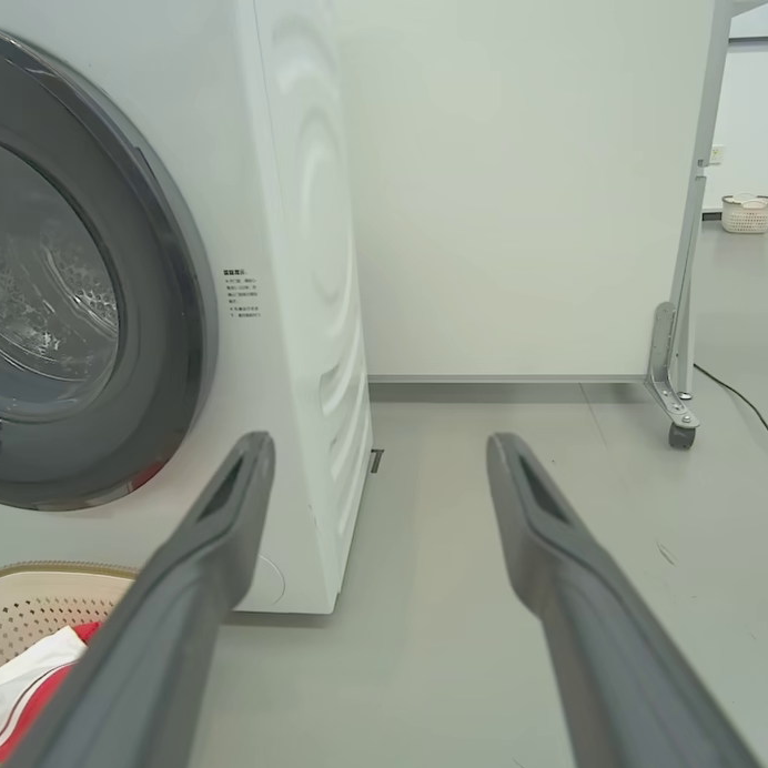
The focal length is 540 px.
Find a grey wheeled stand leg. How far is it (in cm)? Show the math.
Location: (663, 336)
Edge pixels: (654, 316), (681, 448)
Apparent size = sqrt((681 - 654)^2 + (448 - 316)^2) = 135 px
Physical size ≈ 27.1 cm
Depth = focal length * physical size / apparent size = 540 * 27.1 / 135 = 108.4 cm
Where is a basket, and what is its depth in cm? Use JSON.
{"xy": [36, 597], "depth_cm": 66.9}
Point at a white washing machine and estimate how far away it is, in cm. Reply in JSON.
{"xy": [31, 181], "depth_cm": 49.0}
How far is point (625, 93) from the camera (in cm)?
88.2
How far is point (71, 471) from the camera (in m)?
0.59
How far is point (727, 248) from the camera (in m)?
2.34
